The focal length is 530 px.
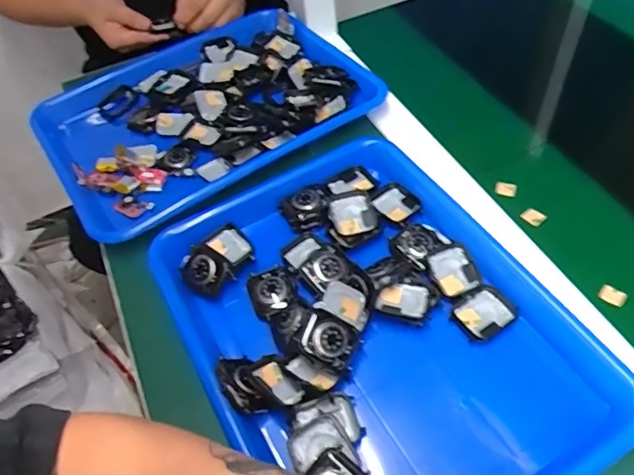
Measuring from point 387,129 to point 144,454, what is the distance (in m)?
0.389

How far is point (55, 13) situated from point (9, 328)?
555 mm

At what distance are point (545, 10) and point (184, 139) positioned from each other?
58.5 centimetres

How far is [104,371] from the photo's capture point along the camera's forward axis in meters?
0.690

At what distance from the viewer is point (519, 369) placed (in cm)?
37.8

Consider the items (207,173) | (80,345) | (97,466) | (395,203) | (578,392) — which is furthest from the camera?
(80,345)

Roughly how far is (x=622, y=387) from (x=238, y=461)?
0.252m

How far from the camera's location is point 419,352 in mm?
395

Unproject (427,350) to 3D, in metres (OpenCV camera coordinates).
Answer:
(0.084, 0.085, 0.396)

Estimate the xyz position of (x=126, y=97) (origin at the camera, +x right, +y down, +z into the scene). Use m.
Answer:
(-0.220, -0.162, 0.615)

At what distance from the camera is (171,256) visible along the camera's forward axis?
0.453 m

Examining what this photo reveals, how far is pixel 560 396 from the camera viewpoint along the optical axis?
359 mm

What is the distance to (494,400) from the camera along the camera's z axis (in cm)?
37.0

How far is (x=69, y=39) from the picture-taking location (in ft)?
3.337

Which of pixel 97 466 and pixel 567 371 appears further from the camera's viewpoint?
pixel 567 371

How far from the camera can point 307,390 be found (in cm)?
37.3

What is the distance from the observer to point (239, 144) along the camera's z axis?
20.71 inches

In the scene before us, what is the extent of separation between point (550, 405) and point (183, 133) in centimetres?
43.2

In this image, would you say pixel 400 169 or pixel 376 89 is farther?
pixel 376 89

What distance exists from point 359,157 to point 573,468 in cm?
30.8

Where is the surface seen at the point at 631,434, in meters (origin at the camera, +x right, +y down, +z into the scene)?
(0.197, 0.123, 0.324)

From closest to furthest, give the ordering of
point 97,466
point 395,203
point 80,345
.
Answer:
point 97,466 < point 395,203 < point 80,345

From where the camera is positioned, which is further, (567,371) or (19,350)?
(19,350)
